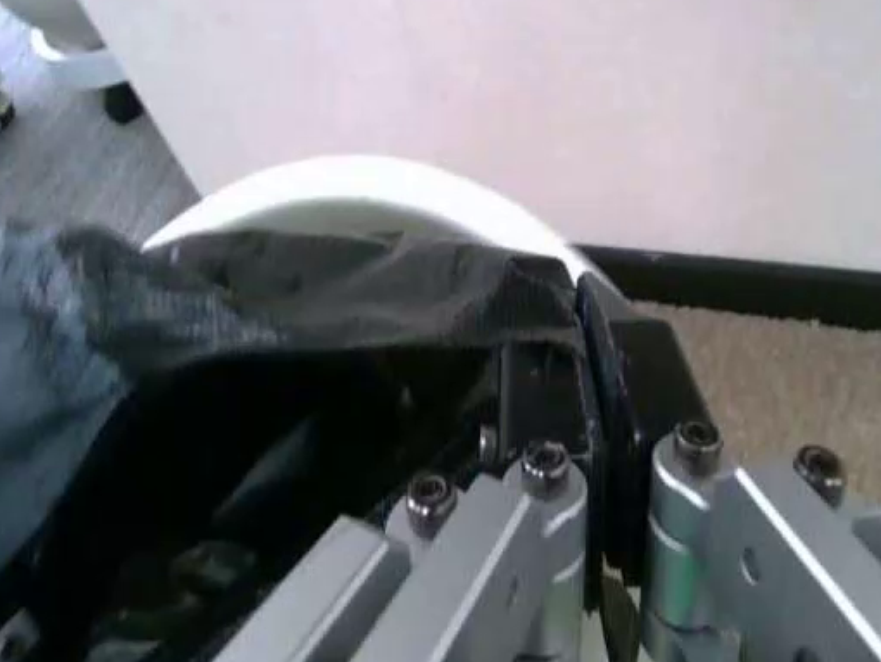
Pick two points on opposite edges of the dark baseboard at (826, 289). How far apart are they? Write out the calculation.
Real span ≈ 4.7 cm
Opposite edges: (823, 323), (828, 268)
Apparent span = √((828 - 823)² + (323 - 268)²) = 55 px
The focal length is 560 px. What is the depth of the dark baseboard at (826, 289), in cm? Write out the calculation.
Distance = focal length × real span / apparent span = 560 × 4.7 / 55 = 47.9 cm
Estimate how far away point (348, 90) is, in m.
0.522
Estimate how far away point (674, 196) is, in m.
0.492
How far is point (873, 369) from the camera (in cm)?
49.5
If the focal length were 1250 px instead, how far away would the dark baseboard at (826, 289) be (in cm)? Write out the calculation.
Distance = focal length × real span / apparent span = 1250 × 4.7 / 55 = 106.8 cm
